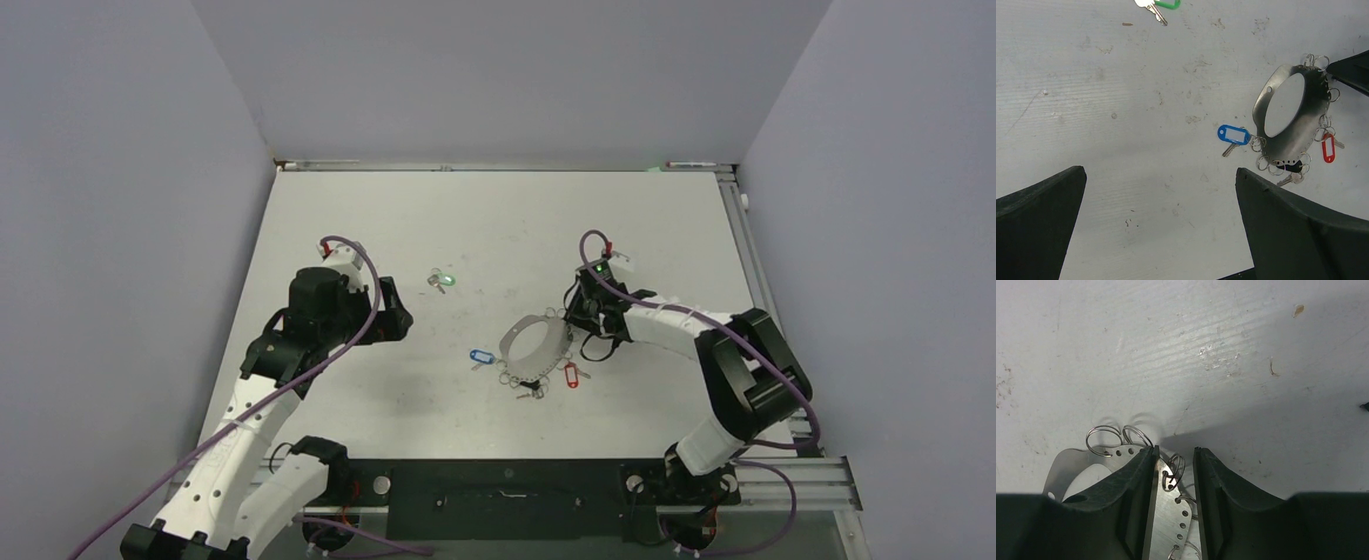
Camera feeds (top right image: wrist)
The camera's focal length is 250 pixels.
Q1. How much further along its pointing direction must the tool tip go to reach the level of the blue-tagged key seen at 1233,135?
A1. Around 0.150 metres

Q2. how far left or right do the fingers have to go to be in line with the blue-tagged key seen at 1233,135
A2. 0.094 metres to the right

